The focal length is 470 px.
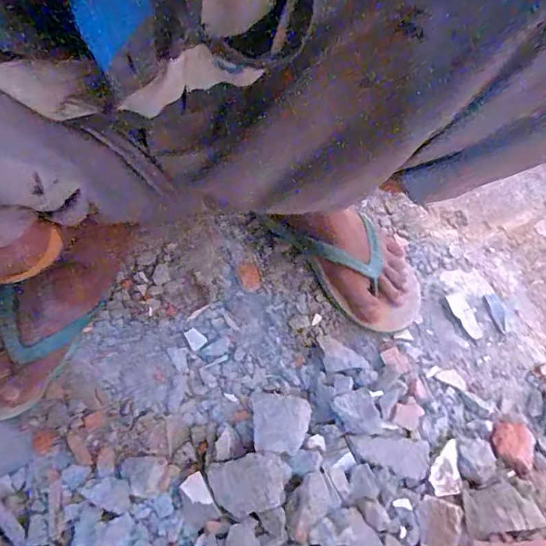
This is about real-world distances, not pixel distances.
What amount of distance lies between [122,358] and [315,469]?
0.805 ft

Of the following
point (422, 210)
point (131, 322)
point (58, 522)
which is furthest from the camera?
point (422, 210)

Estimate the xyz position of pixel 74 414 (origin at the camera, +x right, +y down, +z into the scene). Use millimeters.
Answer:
(-209, 149, 492)

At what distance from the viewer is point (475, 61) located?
253mm

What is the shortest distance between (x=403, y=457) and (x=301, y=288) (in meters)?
0.224

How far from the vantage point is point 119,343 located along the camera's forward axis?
0.541 metres

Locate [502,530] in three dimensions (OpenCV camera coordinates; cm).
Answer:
(22.2, 24.9, 45.7)

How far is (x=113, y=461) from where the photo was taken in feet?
1.544

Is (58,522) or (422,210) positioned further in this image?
(422,210)

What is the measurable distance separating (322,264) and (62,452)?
1.152 feet

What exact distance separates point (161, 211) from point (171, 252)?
0.059m

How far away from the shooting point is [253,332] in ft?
1.848

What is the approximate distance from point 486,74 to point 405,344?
1.206ft

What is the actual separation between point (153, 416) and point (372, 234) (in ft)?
1.102

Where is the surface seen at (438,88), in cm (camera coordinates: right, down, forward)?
(10.0, -11.1, 28.4)

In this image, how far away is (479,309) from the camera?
59.0cm

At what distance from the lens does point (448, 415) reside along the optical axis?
1.718ft

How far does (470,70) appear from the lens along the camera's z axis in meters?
0.258

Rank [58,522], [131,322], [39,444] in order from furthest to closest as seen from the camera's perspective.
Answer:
[131,322] → [39,444] → [58,522]

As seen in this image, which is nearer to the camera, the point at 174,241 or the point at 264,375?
the point at 264,375

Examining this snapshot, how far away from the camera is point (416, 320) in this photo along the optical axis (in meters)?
0.582

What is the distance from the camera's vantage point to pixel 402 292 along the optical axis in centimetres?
56.7

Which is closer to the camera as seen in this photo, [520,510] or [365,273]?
[520,510]
